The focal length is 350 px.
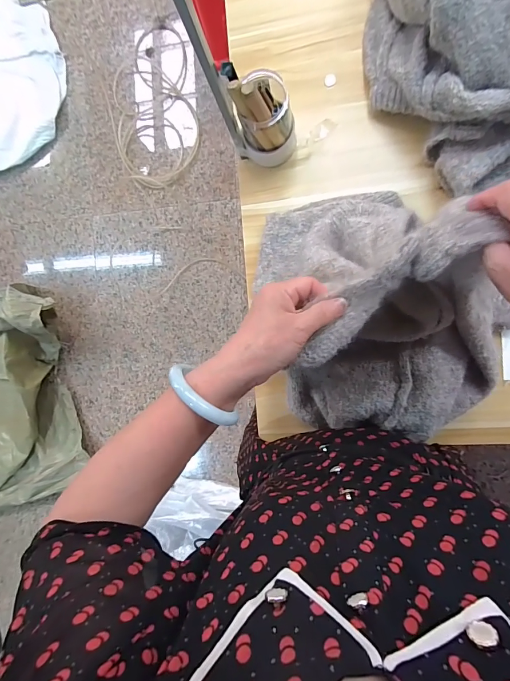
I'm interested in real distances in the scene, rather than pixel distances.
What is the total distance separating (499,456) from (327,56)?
125.6 centimetres

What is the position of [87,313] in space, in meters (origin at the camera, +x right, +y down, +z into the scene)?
(-0.688, -0.109, 1.434)

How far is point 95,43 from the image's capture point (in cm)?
135.0

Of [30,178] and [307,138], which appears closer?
[307,138]

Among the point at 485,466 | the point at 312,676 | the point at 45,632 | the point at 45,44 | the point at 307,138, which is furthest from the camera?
the point at 45,44

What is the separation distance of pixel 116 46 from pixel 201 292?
3.261ft

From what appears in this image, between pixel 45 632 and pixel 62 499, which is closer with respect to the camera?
pixel 45 632

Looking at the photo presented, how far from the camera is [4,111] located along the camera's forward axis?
1426mm

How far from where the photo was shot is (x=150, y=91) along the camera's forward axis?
1.31 meters

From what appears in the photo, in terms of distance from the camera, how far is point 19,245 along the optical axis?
1.49m

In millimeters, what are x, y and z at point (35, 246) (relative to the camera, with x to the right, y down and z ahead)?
(-929, -396, 1481)

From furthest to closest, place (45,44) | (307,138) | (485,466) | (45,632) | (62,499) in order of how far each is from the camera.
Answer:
(45,44)
(485,466)
(307,138)
(62,499)
(45,632)

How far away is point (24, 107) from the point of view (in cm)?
141.4

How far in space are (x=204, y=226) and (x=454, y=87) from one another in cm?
100.3

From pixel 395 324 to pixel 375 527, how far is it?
0.867 ft

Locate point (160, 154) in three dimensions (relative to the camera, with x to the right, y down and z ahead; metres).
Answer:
(-0.363, -0.713, 1.341)

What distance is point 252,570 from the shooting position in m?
0.22

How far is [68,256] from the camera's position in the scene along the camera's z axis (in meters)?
1.43

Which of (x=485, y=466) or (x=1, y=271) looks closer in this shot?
(x=485, y=466)

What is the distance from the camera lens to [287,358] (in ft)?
0.91

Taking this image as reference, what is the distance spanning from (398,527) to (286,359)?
137mm

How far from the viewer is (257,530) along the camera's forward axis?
0.799 feet

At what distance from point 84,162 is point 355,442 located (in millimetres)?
1512
